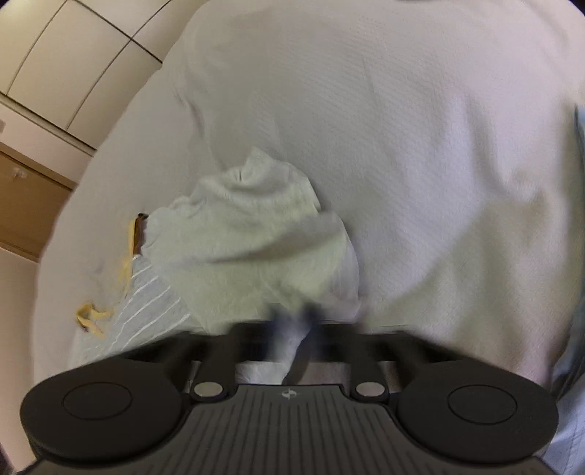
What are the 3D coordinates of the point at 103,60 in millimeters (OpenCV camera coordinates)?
(-1106, -1143, 1052)

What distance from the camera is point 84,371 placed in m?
0.05

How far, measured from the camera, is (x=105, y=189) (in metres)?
0.34

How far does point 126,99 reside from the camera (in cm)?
129.5

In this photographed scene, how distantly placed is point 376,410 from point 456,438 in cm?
2.0

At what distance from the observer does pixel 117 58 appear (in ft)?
3.58

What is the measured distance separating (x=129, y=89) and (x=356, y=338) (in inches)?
73.24

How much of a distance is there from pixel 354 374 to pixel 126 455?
57 mm

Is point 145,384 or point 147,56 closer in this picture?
point 145,384

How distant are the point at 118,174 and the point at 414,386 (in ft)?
1.32

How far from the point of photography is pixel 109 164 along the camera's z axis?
0.35 meters

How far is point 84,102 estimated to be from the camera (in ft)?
3.77

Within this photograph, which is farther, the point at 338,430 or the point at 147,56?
the point at 147,56

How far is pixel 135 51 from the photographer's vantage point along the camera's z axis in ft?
3.68

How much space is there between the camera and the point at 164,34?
112.8 cm

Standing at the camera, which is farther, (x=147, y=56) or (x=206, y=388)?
(x=147, y=56)

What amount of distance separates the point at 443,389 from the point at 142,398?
0.07 meters

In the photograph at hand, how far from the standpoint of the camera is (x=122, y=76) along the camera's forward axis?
3.887 ft

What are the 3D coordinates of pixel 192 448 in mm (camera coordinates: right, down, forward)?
(-18, 38, 39)

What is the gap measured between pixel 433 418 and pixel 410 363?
0.79 inches

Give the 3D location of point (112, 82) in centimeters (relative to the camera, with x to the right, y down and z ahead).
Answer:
(-106.9, -103.1, 117.7)
